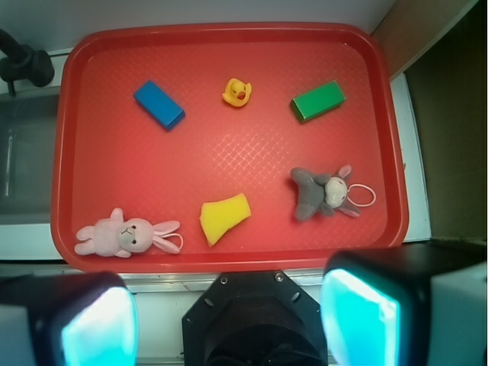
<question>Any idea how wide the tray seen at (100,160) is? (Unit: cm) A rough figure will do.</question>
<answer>40 centimetres</answer>
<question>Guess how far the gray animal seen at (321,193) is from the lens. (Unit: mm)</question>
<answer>276 millimetres</answer>
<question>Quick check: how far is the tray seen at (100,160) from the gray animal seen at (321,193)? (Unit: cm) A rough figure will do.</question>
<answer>26 centimetres</answer>
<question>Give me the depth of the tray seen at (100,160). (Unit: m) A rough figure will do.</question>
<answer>0.30 metres</answer>
